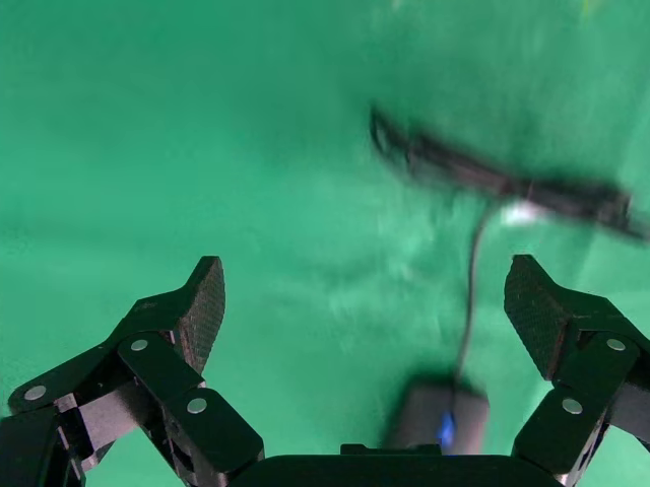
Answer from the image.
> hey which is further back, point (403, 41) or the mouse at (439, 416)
Looks like the mouse at (439, 416).
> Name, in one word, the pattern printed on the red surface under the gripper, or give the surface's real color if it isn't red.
Green
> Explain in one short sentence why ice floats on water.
Ice floats because it is less dense than liquid water.
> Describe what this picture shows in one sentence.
A black two-fingered gripper is open above a green surface, with a small dark device on a cable and a blurry bundle of black cord nearby.
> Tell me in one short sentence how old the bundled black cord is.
The photo can't show how old the cord is.
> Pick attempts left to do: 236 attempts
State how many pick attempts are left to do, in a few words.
236 attempts
